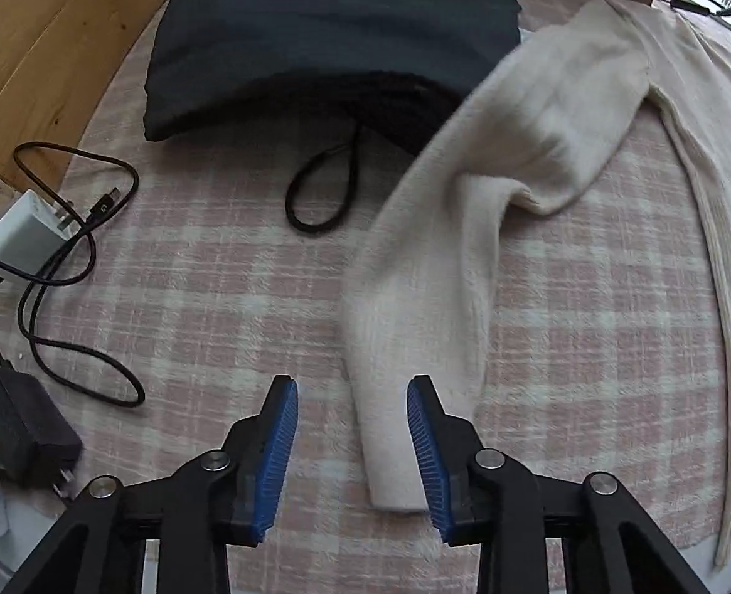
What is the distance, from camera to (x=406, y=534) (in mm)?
146

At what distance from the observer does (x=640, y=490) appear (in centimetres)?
14.2

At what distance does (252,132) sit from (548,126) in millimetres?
167

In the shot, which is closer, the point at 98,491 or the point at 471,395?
the point at 98,491

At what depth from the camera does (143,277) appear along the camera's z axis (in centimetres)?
18.4

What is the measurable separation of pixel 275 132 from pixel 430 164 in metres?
0.104

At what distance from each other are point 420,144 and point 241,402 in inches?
6.13

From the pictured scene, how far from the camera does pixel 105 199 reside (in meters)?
0.197

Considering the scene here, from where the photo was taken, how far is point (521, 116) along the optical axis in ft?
0.513

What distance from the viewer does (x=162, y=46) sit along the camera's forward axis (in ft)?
0.551

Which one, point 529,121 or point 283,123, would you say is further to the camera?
point 283,123

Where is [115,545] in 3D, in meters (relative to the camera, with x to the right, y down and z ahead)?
(-0.047, 0.049, 0.051)

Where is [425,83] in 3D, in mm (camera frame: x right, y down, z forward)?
(27, -94, 150)

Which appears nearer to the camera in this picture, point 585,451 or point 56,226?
point 585,451

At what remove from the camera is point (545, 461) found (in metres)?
0.152

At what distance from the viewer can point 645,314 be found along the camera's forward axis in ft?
0.553

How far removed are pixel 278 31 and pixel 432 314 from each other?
0.512ft

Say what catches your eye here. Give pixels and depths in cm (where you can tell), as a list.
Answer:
- black cable (32, 336)
- white charger (21, 230)
- pink plaid blanket (209, 298): 17.9 cm
- black adapter (24, 434)
